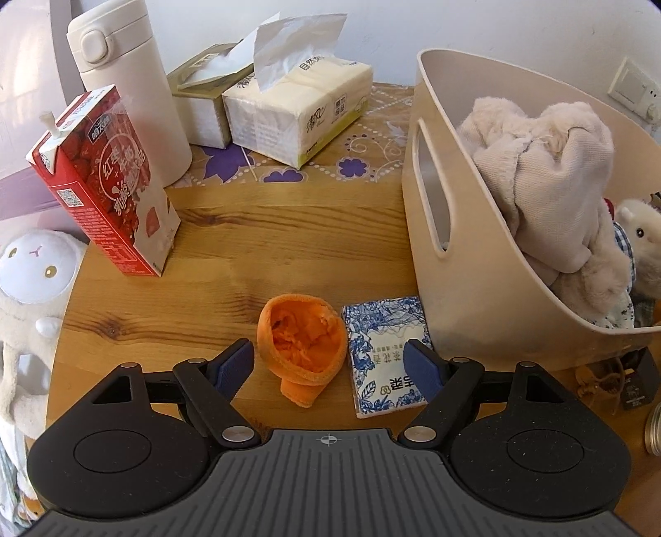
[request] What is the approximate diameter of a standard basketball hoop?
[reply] A standard basketball hoop has an inner diameter of approximately 46 centimetres, or 18 inches.
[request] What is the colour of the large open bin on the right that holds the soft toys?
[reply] The large bin is beige.
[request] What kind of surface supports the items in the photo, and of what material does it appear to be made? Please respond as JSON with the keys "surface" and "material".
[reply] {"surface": "table", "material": "wood"}
[request] Estimate the distance between the camera and the surface at (x=367, y=376). Report lengths in meters. Leave out the unit.
[reply] 0.157
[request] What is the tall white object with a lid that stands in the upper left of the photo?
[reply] An insulated bottle
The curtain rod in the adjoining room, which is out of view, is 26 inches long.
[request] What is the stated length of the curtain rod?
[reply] 26 inches
[request] How far would I have to move to get from the surface at (x=145, y=188) to the red milk carton located at (x=108, y=182) in a straight line, in meters? Leave out the unit.
[reply] 0.038
